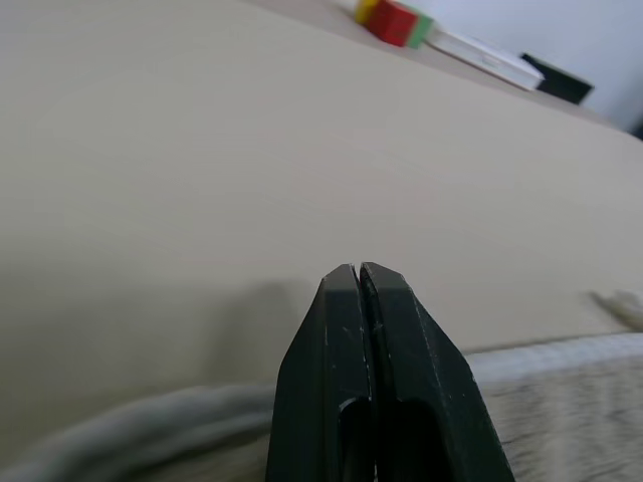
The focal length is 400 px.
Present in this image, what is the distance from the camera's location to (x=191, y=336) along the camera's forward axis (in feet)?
0.300

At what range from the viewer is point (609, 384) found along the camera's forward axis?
128mm

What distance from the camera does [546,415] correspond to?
10.9 centimetres

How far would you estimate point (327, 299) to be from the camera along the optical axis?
0.077 metres

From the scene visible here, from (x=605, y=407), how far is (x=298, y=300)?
0.098m

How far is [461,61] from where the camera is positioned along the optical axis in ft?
1.975

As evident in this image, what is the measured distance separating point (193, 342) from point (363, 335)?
1.70 inches

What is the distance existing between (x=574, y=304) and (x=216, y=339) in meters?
0.155

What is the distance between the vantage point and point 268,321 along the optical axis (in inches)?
4.07

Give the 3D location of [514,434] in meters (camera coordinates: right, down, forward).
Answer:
(0.049, 0.049, 0.100)

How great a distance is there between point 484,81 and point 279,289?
54.8 centimetres

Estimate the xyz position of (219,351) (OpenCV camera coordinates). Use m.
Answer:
(-0.023, 0.025, 0.090)

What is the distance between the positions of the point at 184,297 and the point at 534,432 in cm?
9.8

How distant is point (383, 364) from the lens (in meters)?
0.063

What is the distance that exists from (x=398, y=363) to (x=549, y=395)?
0.080m

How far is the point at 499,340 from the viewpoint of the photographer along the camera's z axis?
12.7 cm

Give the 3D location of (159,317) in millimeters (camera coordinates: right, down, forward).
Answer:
(-38, 17, 92)

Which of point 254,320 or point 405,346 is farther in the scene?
point 254,320

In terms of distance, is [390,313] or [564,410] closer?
[390,313]

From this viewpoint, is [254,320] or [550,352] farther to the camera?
[550,352]

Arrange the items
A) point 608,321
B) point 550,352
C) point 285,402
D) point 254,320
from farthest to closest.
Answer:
point 608,321 > point 550,352 > point 254,320 > point 285,402

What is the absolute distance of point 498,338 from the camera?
128mm

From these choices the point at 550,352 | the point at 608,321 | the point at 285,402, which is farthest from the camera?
the point at 608,321
